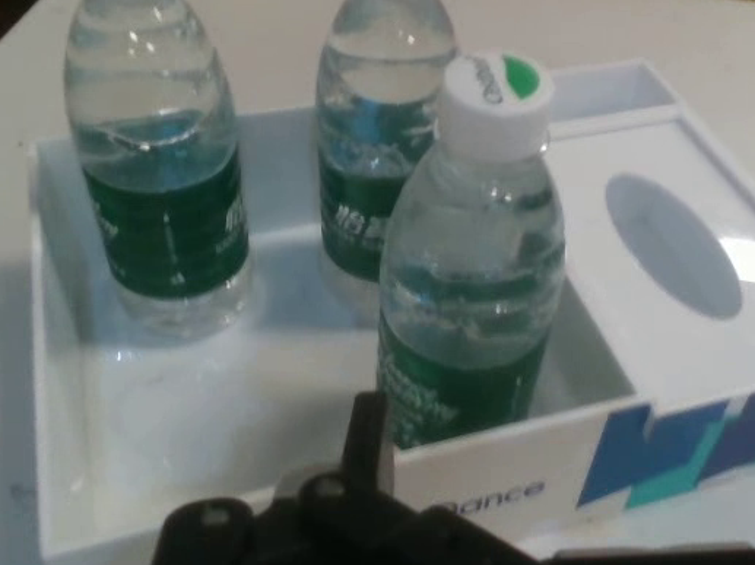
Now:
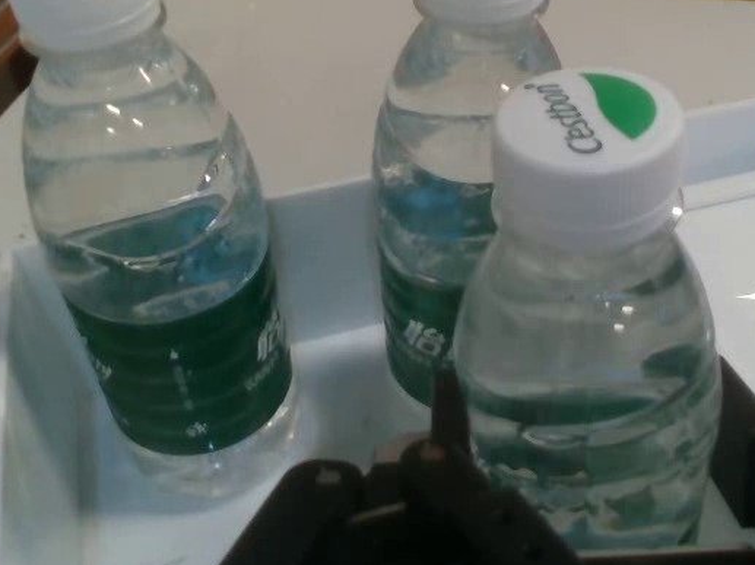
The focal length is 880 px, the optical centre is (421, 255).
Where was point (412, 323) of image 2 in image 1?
[341, 208]
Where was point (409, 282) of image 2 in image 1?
[342, 177]
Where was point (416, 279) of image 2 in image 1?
[348, 174]
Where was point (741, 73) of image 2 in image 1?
[626, 42]
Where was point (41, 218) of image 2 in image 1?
[76, 111]
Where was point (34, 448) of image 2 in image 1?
[57, 285]
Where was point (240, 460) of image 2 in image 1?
[206, 312]
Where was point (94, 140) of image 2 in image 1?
[119, 58]
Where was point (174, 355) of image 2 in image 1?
[166, 218]
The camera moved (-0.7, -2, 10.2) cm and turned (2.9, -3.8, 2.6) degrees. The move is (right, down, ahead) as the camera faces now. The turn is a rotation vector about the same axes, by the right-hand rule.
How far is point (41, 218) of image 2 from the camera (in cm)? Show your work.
Same point in image 1: (76, 111)
Lens distortion: small
Corrected for the turn = (76, 111) rotated by (-2.9, 3.8, -2.6) degrees = (139, 173)
Parallax in x = 139 − 41 = 98 px
Pixels from centre = 139 − 421 = -282 px
Depth = (focal length × move right − pixels from centre × move ahead) ÷ parallax = (880 × (-0.7) − (-282) × 10.2) ÷ 98 = (-616 − (-2876.4)) ÷ 98 = 2260.4 ÷ 98 = 23.1 cm
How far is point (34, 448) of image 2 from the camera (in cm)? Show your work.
Same point in image 1: (57, 285)
Lens distortion: small
Corrected for the turn = (57, 285) rotated by (-2.9, 3.8, -2.6) degrees = (125, 343)
Parallax in y = 343 − 448 = -105 px
Pixels from centre = 343 − 255 = 88 px
Depth = (focal length × move down − pixels from centre × move ahead) ÷ parallax = (880 × (-2) − 88 × 10.2) ÷ (-105) = (-1760 − 897.6) ÷ (-105) = -2657.6 ÷ (-105) = 25.3 cm
